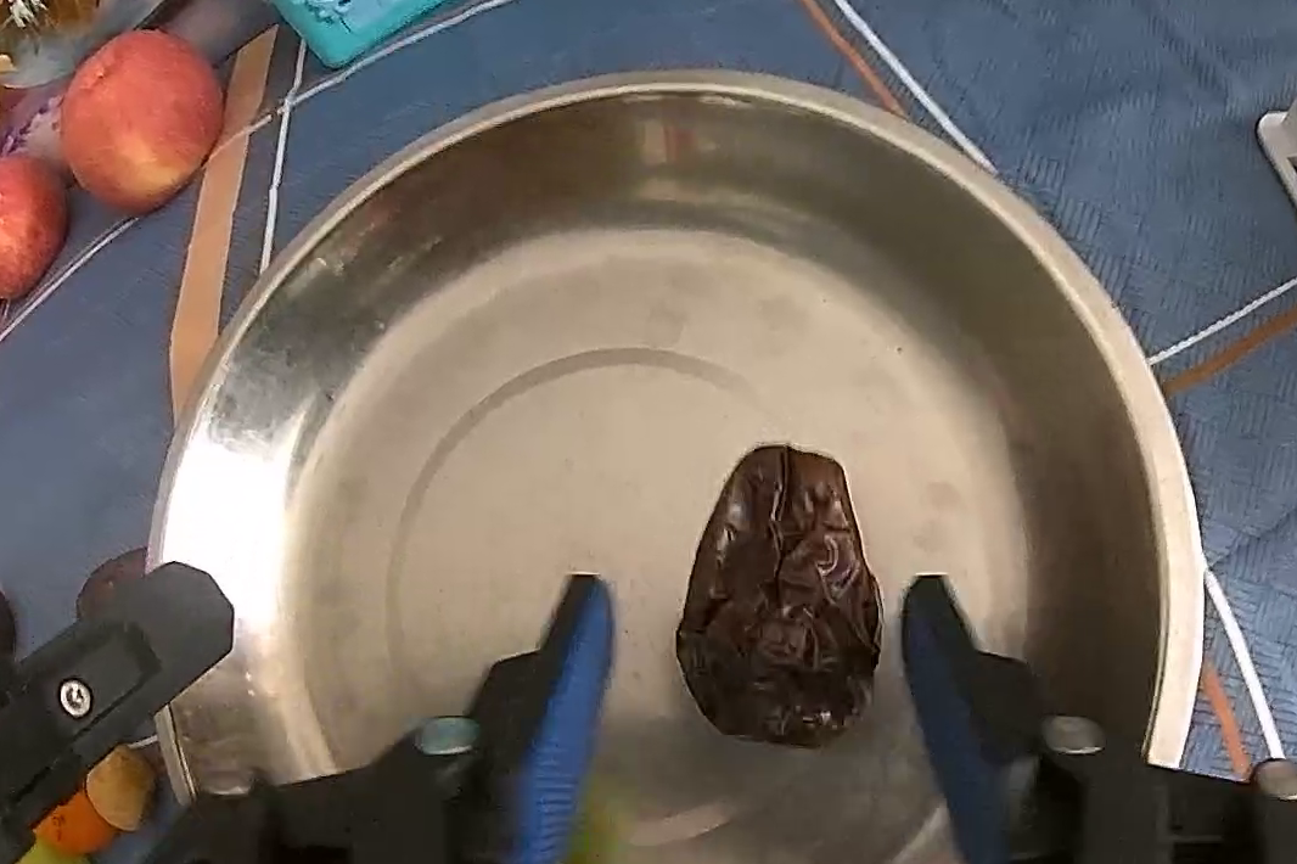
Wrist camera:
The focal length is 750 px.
(1) To end up at the wrinkled dark brown fruit at pixel column 782, row 599, does the steel bowl at pixel column 537, row 201 have to move farther from the camera or closer to it?
Solution: closer
(2) Can you tell me if the wrinkled dark brown fruit at pixel column 782, row 599 is too wide for a gripper that opens to 2 cm?
Solution: Yes
(3) To get to the steel bowl at pixel column 537, row 201 in this view, which way must the wrinkled dark brown fruit at pixel column 782, row 599 slide, left or right?
Solution: left
(4) To head to the wrinkled dark brown fruit at pixel column 782, row 599, should the steel bowl at pixel column 537, row 201 move down or up in the image?
Solution: down
